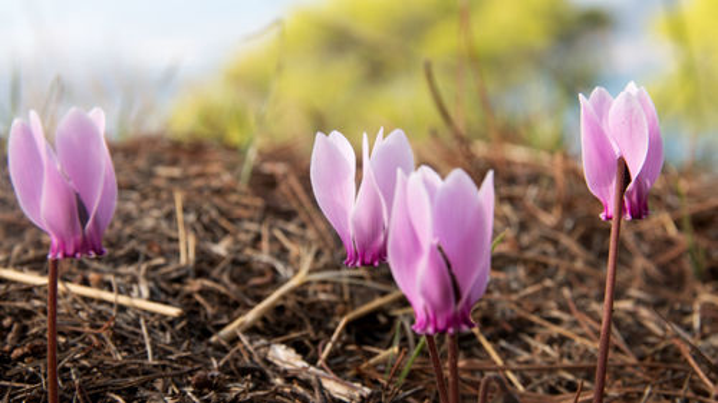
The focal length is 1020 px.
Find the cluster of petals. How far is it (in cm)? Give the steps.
Pixel: (441, 245)
Opposite edges: (434, 171), (441, 332)
Apparent span = sqrt((441 - 434)^2 + (332 - 171)^2) = 161 px
Actual span ≈ 2.3 cm
Distance from the camera = focal length * actual span / apparent span = 1020 * 2.3 / 161 = 14.6 cm
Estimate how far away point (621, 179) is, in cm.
16.1
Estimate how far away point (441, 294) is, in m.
0.144
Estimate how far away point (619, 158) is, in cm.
16.2
